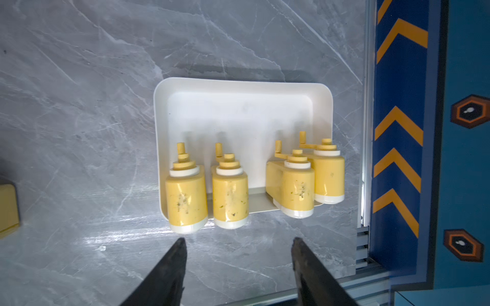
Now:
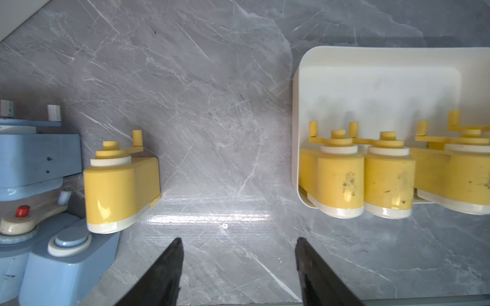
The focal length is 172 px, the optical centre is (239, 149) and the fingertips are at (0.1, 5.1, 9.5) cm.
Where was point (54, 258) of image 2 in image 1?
out of view
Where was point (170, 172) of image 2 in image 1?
[33, 198]
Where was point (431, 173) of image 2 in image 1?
[276, 184]
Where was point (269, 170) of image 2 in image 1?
[148, 189]
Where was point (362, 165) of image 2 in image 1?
[202, 184]
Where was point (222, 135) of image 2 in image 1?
[94, 157]
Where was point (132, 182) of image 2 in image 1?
out of view
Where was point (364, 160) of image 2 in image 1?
[208, 179]
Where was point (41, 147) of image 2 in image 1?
out of view
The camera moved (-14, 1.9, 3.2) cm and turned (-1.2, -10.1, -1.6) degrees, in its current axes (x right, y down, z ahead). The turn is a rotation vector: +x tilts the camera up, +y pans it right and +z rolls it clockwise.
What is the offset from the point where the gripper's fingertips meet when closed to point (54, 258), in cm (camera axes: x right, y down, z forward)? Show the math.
Same point in image 1: out of view, so can't triangulate
Depth ≈ 17.8 cm
Right of the camera ≈ -19.2 cm
Down from the camera ≈ 10.6 cm
Offset = (right, down, depth) − fingertips = (-19.2, 10.6, 17.8) − (0.1, 5.1, 9.5) = (-19.3, 5.5, 8.3) cm
Between the fingers? no
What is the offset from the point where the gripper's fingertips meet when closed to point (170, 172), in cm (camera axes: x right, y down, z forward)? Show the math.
Same point in image 1: (33, 198)
Lens distortion: small
With the camera's turn undone = (33, 198) rotated by (1.2, 10.1, 1.6) degrees = (94, 182)
Disparity in x = 94 − 170 = -76 px
Pixels from centre = 94 − 239 = -145 px
Depth = (focal length × move right − pixels from centre × move ahead) ÷ disparity = (172 × (-14) − (-145) × 3.2) ÷ (-76) = (-2408 − (-464)) ÷ (-76) = -1944 ÷ (-76) = 25.6 cm
Right of the camera ≈ -10.3 cm
Down from the camera ≈ 3.2 cm
Offset = (right, down, depth) − fingertips = (-10.3, 3.2, 25.6) − (0.1, 5.1, 9.5) = (-10.4, -1.9, 16.1) cm
Between the fingers? no
